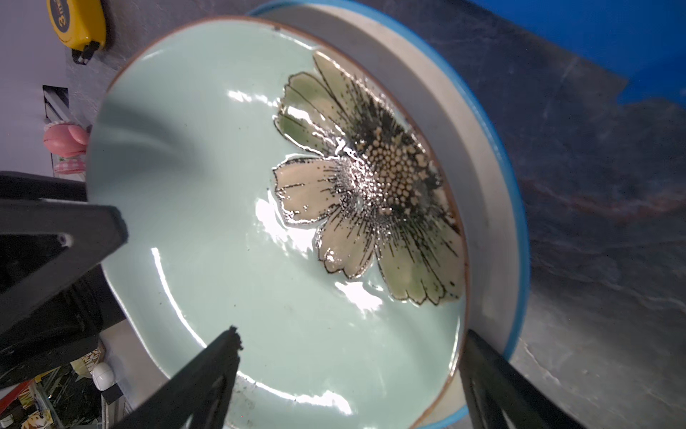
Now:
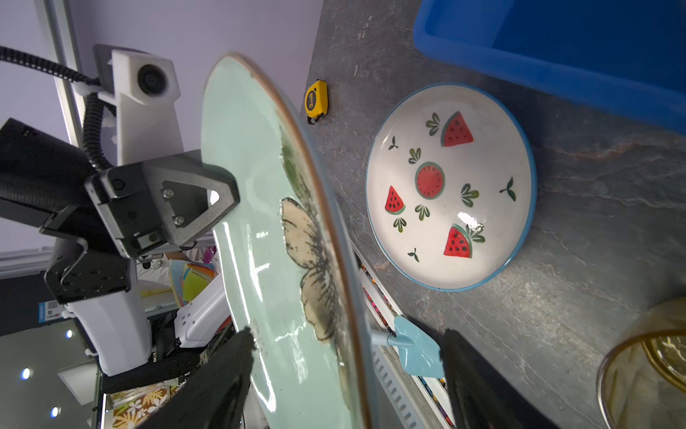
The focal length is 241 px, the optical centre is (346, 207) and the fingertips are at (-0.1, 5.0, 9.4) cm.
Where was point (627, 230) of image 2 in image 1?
[640, 348]
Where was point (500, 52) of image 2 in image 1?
out of view
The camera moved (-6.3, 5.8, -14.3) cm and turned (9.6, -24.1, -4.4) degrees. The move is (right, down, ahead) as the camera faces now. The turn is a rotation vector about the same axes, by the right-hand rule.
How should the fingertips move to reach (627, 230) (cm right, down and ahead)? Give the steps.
In image 1: (640, 348)
Lens distortion: small
With the camera's turn undone = (640, 348) rotated by (-9.6, 24.1, 4.4) degrees = (1467, 828)
Parallax in x = 1467 - 627 = 840 px
Pixels from centre = 1467 - 346 = 1121 px
Depth = (focal length * move right - pixels from centre * move ahead) / parallax = (241 * (-6.3) - 1121 * (-14.3)) / 840 = (-1518.3 - (-16030.3)) / 840 = 14512 / 840 = 17.3 cm
Right of the camera = (x - centre x) * depth / focal length = (627 - 346) * 17.3 / 241 = 20.2 cm
Down from the camera = (y - centre y) * depth / focal length = (230 - 207) * 17.3 / 241 = 1.7 cm
From the fingertips = (right, down, depth) - fingertips = (20.2, 1.7, 17.3) - (-0.1, 5.0, 9.4) = (20.3, -3.3, 7.9) cm
Between the fingers? no
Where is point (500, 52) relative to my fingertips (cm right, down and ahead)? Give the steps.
In image 1: out of view, so can't triangulate
Depth ≈ 14.6 cm
Right of the camera ≈ 9.3 cm
Down from the camera ≈ -8.8 cm
From the fingertips = (right, down, depth) - fingertips = (9.3, -8.8, 14.6) - (-0.1, 5.0, 9.4) = (9.4, -13.8, 5.2) cm
Between the fingers? no
